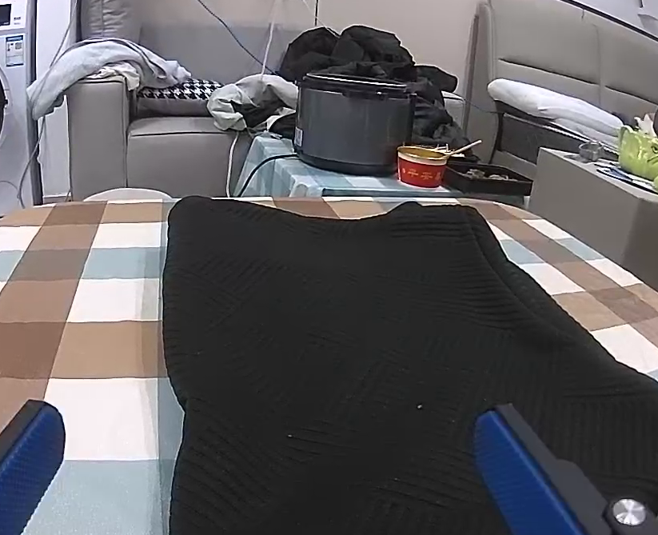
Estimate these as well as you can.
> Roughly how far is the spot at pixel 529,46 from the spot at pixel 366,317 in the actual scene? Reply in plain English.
A string stretched from the spot at pixel 529,46 to the spot at pixel 366,317 would measure 9.8 feet.
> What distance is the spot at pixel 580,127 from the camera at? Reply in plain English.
The spot at pixel 580,127 has a depth from the camera of 7.5 feet.
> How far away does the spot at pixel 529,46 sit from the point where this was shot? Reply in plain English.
The distance from the camera to the spot at pixel 529,46 is 8.7 feet.
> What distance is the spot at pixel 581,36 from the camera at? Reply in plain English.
From the viewpoint of this photo, the spot at pixel 581,36 is 9.0 feet away.
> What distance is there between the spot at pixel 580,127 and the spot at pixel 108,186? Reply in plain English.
Taking depth into account, the spot at pixel 580,127 and the spot at pixel 108,186 are 7.4 feet apart.
